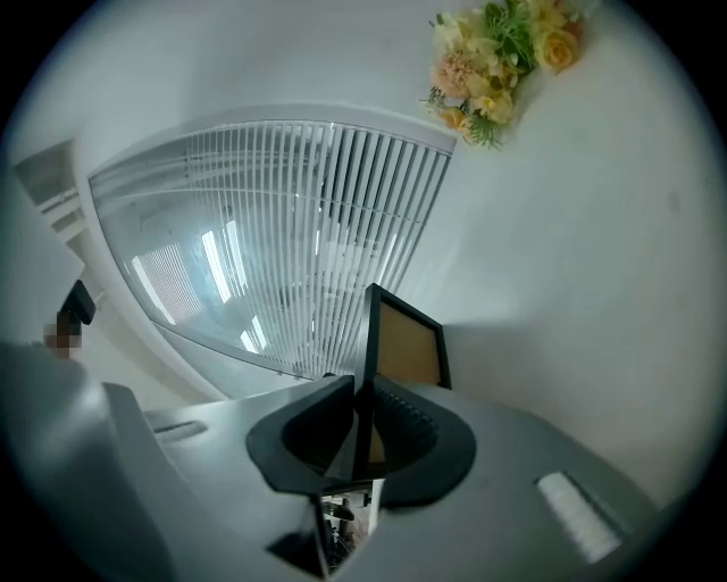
> I want to know how far point (243, 239) is from the camera.
42.3 cm
> Depth estimate for point (265, 264), please.
46.9 cm
> Does point (259, 271) lie beyond 100 cm of the camera? (yes/no)
No
> I'm checking: point (397, 257) further than 21 cm from the camera? (yes/no)
Yes
> Please determine how far apart point (243, 239) and point (259, 271) are.
10.9 cm
> Determine whether point (269, 254) is located at a distance greater than 80 cm from the camera. (yes/no)
No
> Between point (265, 264) and point (269, 254), how far is it?
4.4 cm
